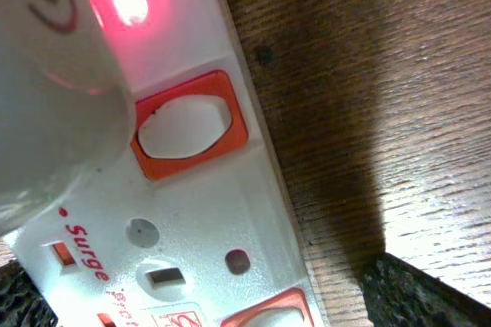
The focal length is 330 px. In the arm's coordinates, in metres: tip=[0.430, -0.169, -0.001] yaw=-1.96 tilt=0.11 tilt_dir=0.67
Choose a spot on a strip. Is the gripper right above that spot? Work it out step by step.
Strip: at (197, 302)
Going straight down, the gripper lands at: (214, 265)
Offset right in the image ≈ -0.001 m
Offset up in the image ≈ 0.006 m, after correcting for the viewing angle (in raw pixels, the point is below the landing spot)
Image right, in the arm's axes = (cos(yaw), sin(yaw)) = (cos(-1.96), sin(-1.96)) = (-0.379, -0.925)
Image up, in the arm's axes = (-sin(yaw), cos(yaw)) = (0.925, -0.379)
Move = offset right × image right + offset up × image up = -0.001 × (-0.379, -0.925) + 0.006 × (0.925, -0.379) = (0.006, -0.001) m
Target = tip + move = (0.430, -0.169) + (0.006, -0.001) = (0.436, -0.170) m
Length of the move = √(0.006² + (-0.001)²) = 0.006 m
Lined up (within 0.02 m)? 0.006 < 0.02, so yes
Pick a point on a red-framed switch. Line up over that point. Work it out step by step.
Red-framed switch: at (188, 126)
Going straight down, the gripper lands at: (214, 265)
Offset right in the image ≈ -0.003 m
Offset up in the image ≈ 0.049 m
Image right, in the arm's axes = (cos(yaw), sin(yaw)) = (cos(-1.96), sin(-1.96)) = (-0.379, -0.925)
Image up, in the arm's axes = (-sin(yaw), cos(yaw)) = (0.925, -0.379)
Move = offset right × image right + offset up × image up = -0.003 × (-0.379, -0.925) + 0.049 × (0.925, -0.379) = (0.046, -0.016) m
Target = tip + move = (0.430, -0.169) + (0.046, -0.016) = (0.476, -0.185) m
Length of the move = √(0.046² + (-0.016)²) = 0.049 m
Lined up to begin with (within 0.02 m)? 0.049 ≥ 0.02, so no
